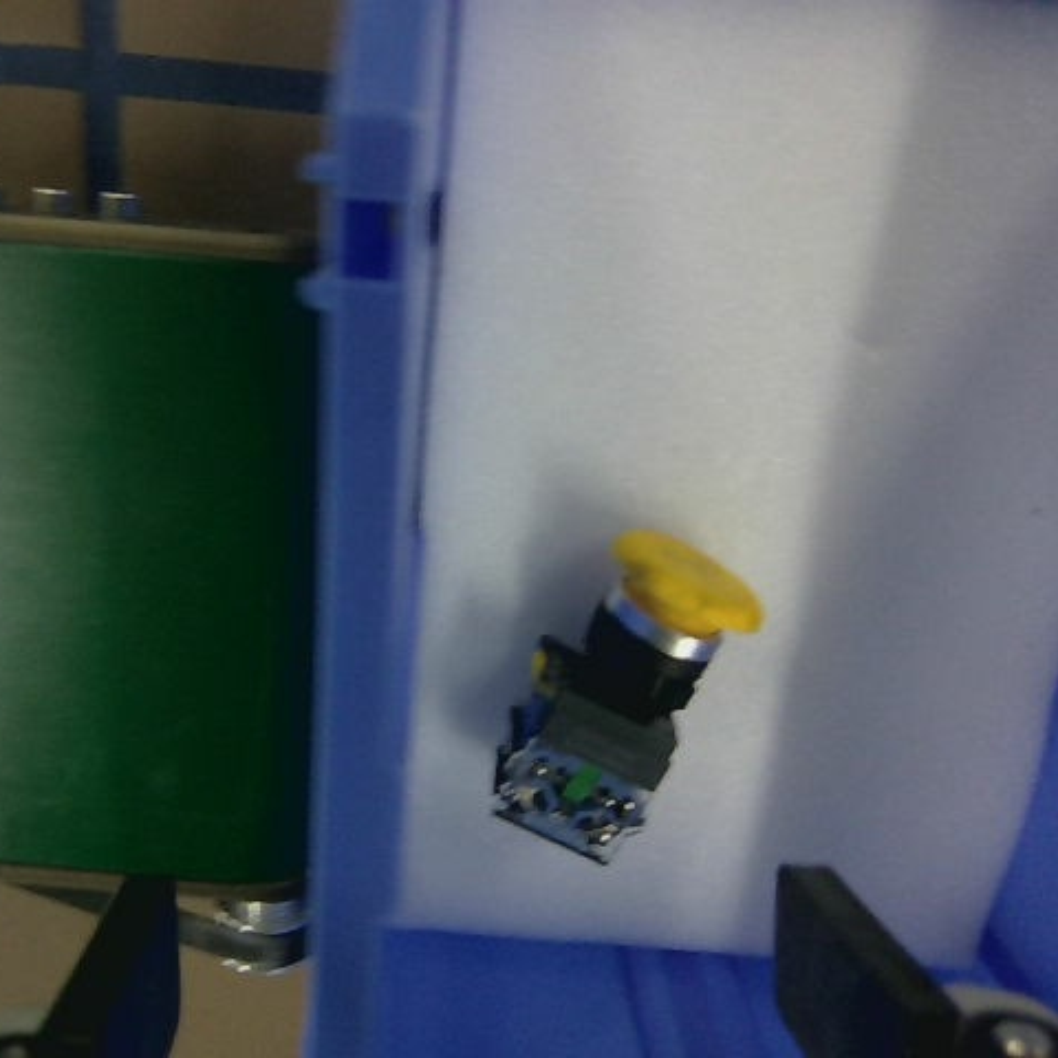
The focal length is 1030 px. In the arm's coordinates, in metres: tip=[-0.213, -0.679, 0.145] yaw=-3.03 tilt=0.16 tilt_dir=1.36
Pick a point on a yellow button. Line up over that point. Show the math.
Yellow button: at (702, 600)
Going straight down, the gripper lands at: (461, 630)
Offset right in the image ≈ 0.055 m
Offset up in the image ≈ 0.020 m
Image right, in the arm's axes = (cos(yaw), sin(yaw)) = (cos(-3.03), sin(-3.03)) = (-0.994, -0.111)
Image up, in the arm's axes = (-sin(yaw), cos(yaw)) = (0.111, -0.994)
Move = offset right × image right + offset up × image up = 0.055 × (-0.994, -0.111) + 0.020 × (0.111, -0.994) = (-0.052, -0.026) m
New position = tip + move = (-0.213, -0.679) + (-0.052, -0.026) = (-0.265, -0.705) m
Distance to move = √((-0.052)² + (-0.026)²) = 0.058 m
Lined up before moving (within 0.02 m)? 0.058 ≥ 0.02, so no
